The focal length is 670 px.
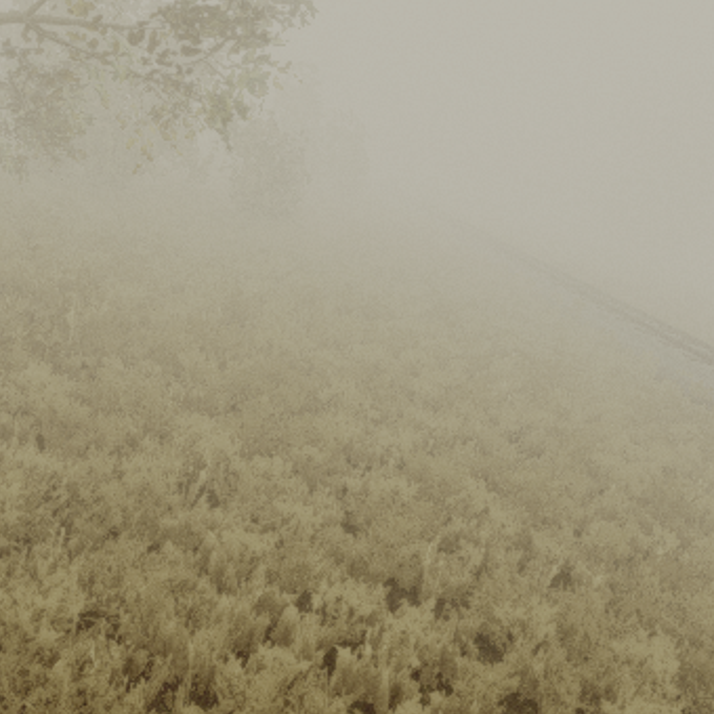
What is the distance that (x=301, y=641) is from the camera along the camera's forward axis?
17.6 feet

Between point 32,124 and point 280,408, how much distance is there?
7925mm

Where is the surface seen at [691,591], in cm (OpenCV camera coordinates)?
(375, 256, 755)

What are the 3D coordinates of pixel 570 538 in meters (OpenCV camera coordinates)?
(2.40, 1.98, 7.61)

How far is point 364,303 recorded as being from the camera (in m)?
15.8

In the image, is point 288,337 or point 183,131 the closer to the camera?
point 288,337

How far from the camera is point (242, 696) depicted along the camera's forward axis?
5.00 m

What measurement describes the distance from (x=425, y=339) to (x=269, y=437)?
256 inches

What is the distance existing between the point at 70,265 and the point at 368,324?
5863mm

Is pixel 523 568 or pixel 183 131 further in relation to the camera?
pixel 183 131

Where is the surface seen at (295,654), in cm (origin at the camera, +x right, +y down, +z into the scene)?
(-43, 217, 535)

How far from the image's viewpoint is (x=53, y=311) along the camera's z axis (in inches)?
382

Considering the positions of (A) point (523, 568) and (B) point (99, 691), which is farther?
(A) point (523, 568)

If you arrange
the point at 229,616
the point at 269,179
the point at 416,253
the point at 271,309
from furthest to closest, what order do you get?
the point at 416,253 → the point at 269,179 → the point at 271,309 → the point at 229,616

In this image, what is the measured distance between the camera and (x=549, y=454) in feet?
31.9

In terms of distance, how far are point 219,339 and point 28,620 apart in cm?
619

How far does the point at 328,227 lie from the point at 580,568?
67.5ft

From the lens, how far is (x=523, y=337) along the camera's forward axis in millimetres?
17069

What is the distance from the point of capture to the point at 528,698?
584cm

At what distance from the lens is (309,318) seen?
1332 cm

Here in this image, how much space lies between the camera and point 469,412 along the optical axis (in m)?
10.6

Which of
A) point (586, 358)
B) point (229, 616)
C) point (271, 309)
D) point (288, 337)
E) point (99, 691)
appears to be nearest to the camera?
point (99, 691)
